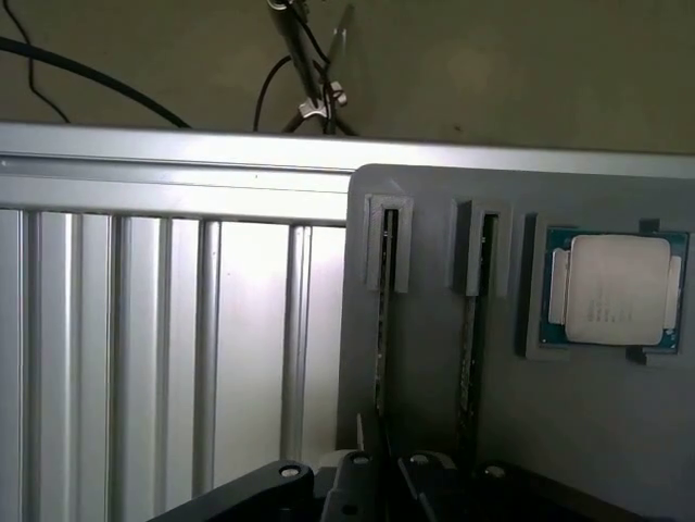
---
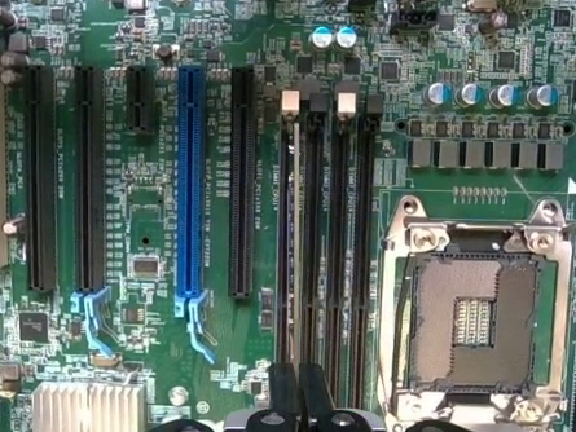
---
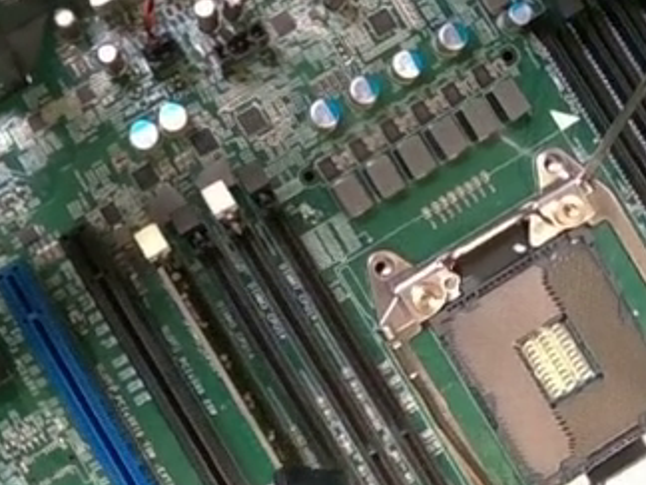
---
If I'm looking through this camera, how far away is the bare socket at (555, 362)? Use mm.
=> Estimated at 227 mm.
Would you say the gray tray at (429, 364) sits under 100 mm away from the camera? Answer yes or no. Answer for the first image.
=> no
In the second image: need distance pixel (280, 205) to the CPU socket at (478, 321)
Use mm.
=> Around 95 mm, point to point.
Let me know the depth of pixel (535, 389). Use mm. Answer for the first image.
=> Close to 179 mm.
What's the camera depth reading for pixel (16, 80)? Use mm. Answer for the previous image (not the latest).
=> Maybe 189 mm.
